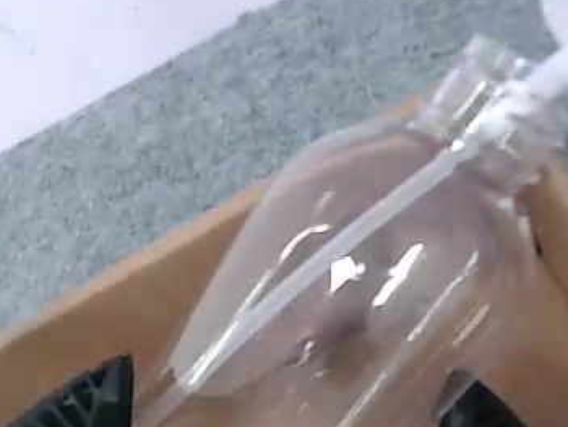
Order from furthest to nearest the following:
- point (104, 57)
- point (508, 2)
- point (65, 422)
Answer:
point (104, 57) > point (508, 2) > point (65, 422)

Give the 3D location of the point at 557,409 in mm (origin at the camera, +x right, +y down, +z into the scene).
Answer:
(56, 41, 157)

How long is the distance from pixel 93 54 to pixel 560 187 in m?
0.204

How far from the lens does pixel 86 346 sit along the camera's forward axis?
0.560 ft

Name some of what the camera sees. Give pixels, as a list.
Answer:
- tilted bottle (354, 278)

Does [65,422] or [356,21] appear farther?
[356,21]

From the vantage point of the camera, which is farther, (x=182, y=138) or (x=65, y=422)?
(x=182, y=138)

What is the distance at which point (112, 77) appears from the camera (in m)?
0.302

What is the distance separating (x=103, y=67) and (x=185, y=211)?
0.089m

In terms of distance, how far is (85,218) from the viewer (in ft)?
0.882

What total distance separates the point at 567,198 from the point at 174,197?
0.463 ft

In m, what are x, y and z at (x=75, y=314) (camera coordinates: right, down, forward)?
(-0.048, 0.023, 0.163)

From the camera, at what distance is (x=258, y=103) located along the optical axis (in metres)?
0.257

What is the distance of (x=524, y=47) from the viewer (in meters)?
0.217

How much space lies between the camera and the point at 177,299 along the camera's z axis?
16.9 centimetres

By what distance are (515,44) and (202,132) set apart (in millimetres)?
106

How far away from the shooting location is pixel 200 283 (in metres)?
0.168

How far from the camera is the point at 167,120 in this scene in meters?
0.278
